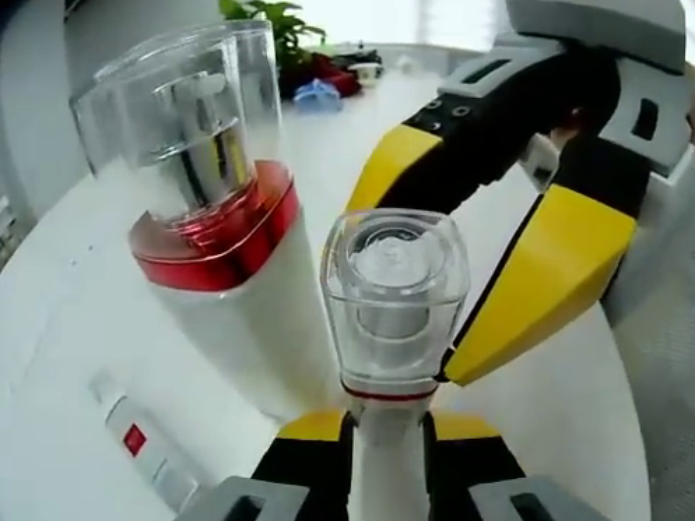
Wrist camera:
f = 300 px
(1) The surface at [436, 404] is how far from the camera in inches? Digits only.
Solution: 5.7
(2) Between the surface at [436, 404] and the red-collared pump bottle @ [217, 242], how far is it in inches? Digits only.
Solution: 5.7
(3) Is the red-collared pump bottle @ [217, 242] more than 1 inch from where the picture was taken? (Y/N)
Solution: Y.
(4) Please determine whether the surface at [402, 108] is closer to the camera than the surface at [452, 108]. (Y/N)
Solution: N.
